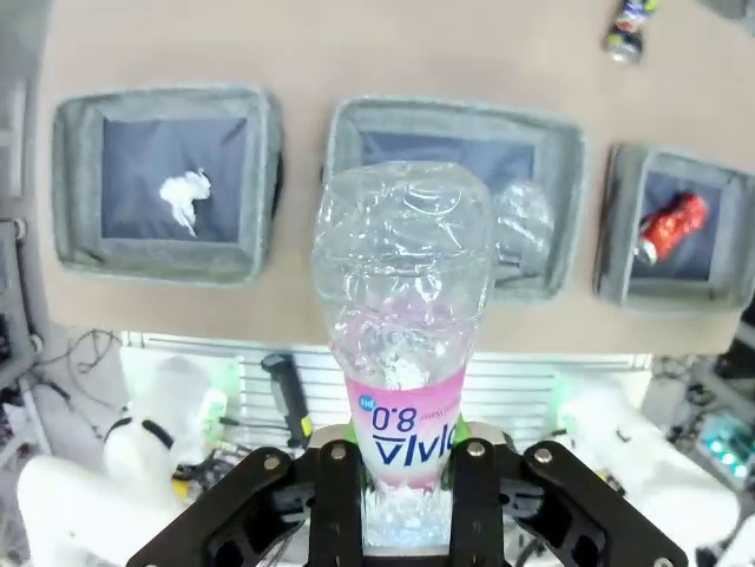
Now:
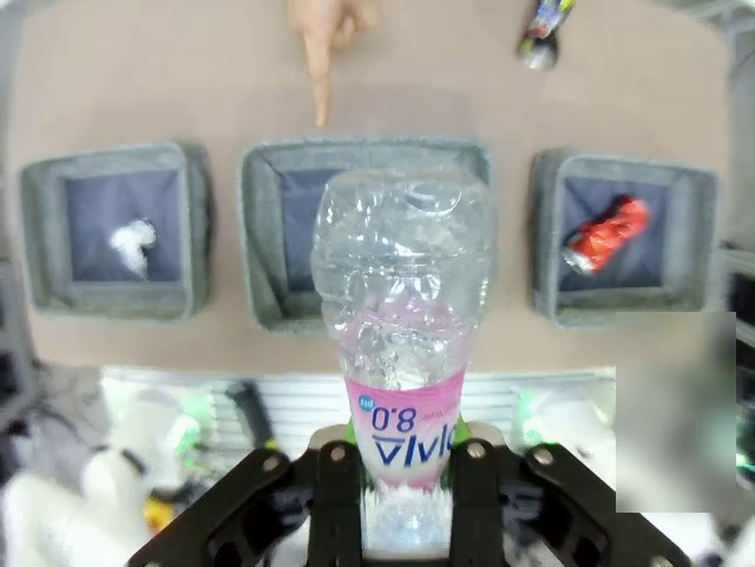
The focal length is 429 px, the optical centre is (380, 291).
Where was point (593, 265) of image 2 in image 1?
[657, 254]
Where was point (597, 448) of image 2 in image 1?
[638, 432]
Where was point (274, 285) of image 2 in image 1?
hidden
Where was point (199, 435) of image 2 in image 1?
[226, 409]
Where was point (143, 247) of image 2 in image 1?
[195, 202]
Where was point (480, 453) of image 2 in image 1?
on the gripper
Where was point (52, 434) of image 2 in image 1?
[43, 402]
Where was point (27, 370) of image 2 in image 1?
[24, 334]
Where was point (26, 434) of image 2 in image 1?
[18, 402]
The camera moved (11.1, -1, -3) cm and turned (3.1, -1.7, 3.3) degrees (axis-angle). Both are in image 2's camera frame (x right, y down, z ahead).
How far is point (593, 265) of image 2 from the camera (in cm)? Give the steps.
In image 1: (657, 254)
Lens distortion: too large to triangulate
Depth ≈ 51.8 cm
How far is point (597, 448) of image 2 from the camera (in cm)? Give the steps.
In image 1: (638, 432)
Lens distortion: too large to triangulate
Depth ≈ 61.4 cm
